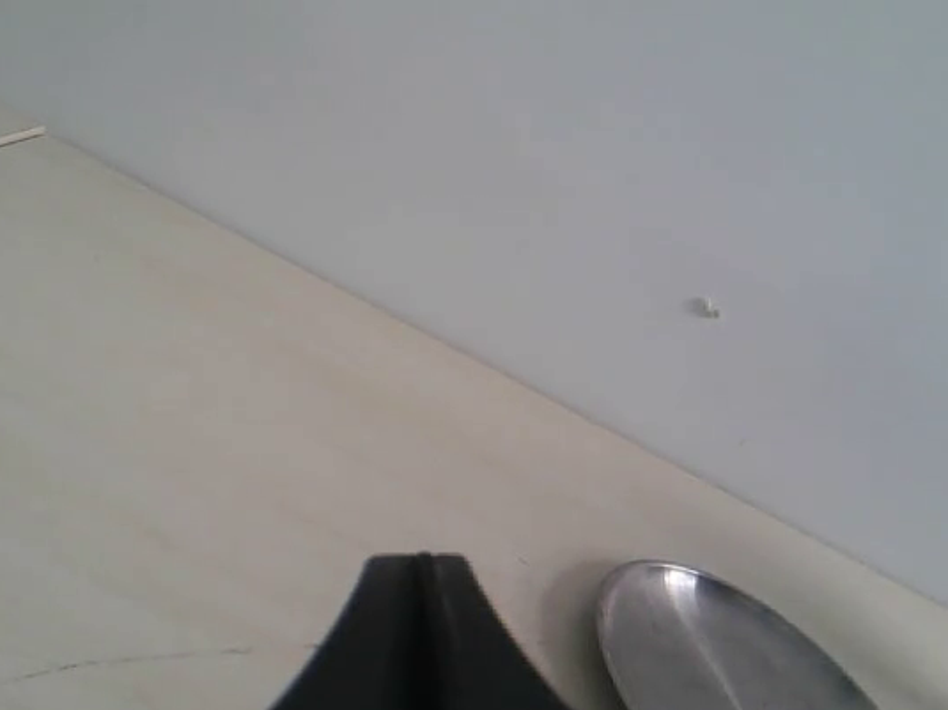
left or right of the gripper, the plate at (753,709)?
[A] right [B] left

A

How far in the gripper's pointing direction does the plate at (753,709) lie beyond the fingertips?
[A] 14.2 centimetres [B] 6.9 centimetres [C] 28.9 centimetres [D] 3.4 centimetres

C

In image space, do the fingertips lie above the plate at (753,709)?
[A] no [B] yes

B

